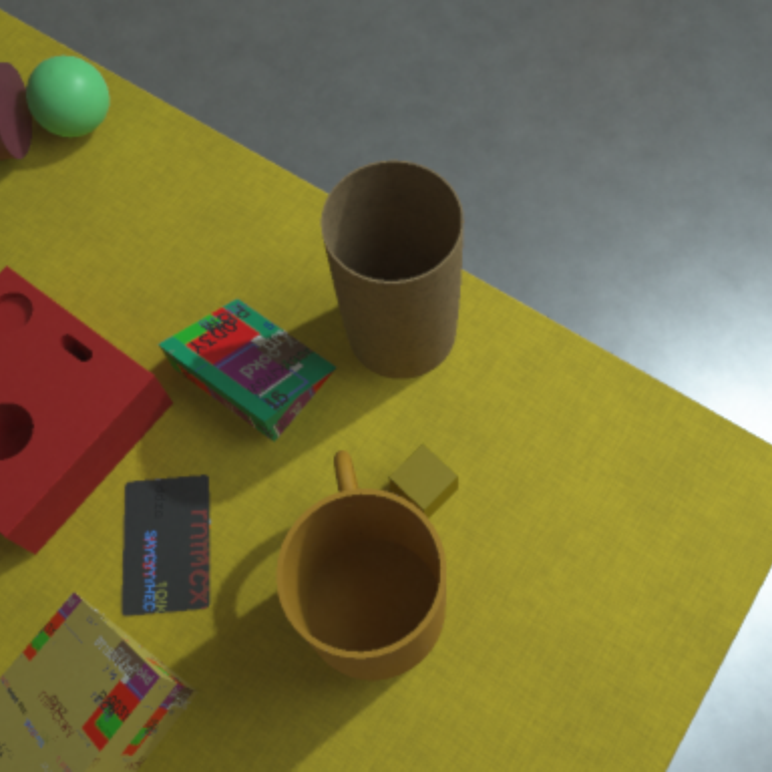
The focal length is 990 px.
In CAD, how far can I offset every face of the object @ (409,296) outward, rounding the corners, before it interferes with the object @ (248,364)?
1.5 centimeters
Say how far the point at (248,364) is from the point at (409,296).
14.6 centimeters
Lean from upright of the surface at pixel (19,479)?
90 degrees
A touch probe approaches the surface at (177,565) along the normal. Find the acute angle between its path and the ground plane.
90 degrees
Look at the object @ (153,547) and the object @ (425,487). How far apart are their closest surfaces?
11.6 centimeters
